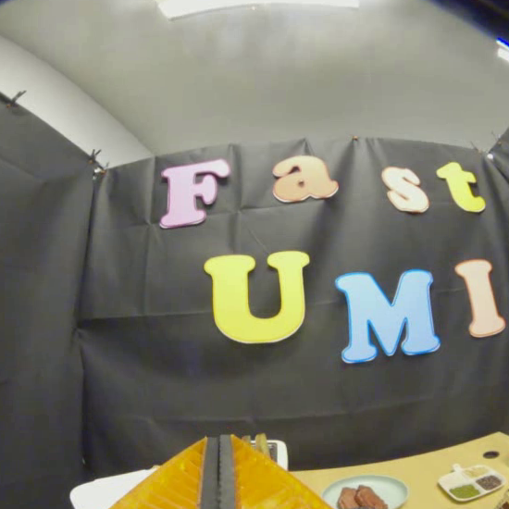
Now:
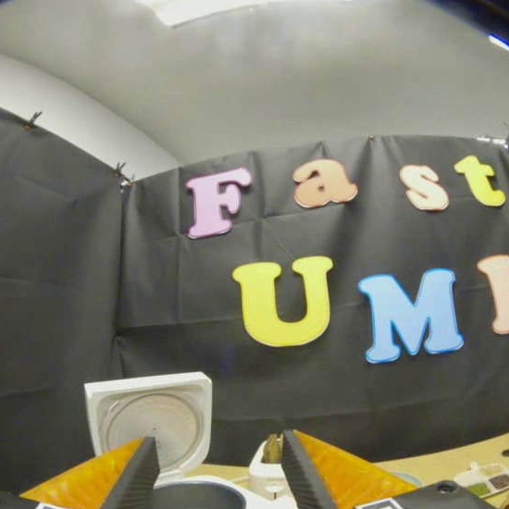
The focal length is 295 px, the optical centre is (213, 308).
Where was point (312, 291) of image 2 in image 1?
[287, 286]
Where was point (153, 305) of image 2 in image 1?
[118, 296]
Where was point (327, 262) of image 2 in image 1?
[303, 258]
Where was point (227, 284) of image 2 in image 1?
[198, 276]
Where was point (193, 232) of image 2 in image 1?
[165, 222]
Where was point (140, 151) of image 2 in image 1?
[115, 140]
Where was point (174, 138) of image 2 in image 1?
[151, 130]
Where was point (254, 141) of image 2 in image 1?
[235, 135]
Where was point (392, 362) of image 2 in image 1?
[368, 362]
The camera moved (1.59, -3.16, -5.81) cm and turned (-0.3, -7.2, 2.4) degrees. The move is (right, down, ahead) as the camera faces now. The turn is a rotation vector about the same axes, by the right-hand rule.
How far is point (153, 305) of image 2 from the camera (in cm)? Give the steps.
In image 1: (118, 296)
Lens distortion: small
Without the rotation = (118, 296) rotated by (0.3, 7.2, -2.4) degrees = (157, 298)
Shift in y = 298 - 305 = -7 px, too small to triangulate
Depth ≈ 120.9 cm
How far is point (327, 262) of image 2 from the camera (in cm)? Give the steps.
In image 1: (303, 258)
Lens distortion: too large to triangulate
Depth ≈ 95.1 cm
